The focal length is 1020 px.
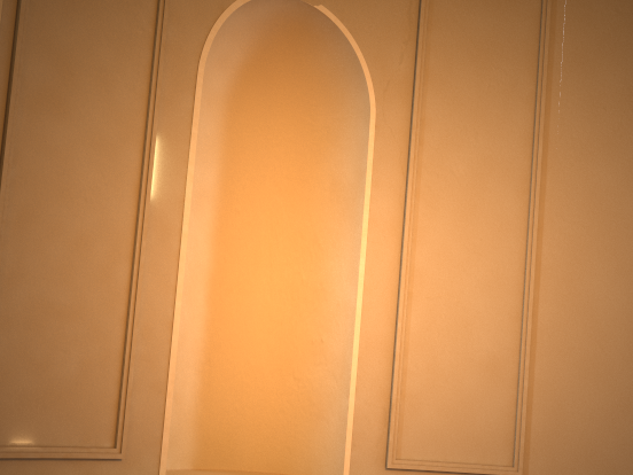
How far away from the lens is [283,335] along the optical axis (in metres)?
5.08

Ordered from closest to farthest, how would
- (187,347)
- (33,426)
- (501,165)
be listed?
(33,426), (187,347), (501,165)

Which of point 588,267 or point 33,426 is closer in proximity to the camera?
point 33,426

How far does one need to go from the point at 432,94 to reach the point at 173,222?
1549 mm

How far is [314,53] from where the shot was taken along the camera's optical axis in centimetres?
515

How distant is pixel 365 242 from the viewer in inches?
194

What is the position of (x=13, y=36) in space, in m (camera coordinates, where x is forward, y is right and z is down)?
(3.89, -1.14, -0.75)

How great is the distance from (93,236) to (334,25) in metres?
1.66

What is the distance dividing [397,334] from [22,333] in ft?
6.02

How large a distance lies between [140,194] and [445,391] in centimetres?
179

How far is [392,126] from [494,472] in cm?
177

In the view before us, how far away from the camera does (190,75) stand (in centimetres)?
451

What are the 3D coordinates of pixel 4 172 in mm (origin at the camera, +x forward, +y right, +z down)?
(3803, -1157, -238)

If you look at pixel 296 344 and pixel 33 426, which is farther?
pixel 296 344

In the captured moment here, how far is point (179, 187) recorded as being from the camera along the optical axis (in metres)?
4.44

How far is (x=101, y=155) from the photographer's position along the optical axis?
4.18m

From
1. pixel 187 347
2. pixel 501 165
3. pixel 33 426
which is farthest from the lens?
pixel 501 165

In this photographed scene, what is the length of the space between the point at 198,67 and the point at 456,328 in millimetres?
1774

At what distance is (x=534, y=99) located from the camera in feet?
17.3

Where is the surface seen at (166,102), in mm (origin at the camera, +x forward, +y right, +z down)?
(4424, -643, -577)

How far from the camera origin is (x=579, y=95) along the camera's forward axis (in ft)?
17.4

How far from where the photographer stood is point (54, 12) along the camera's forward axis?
13.3 ft

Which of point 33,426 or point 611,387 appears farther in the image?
point 611,387
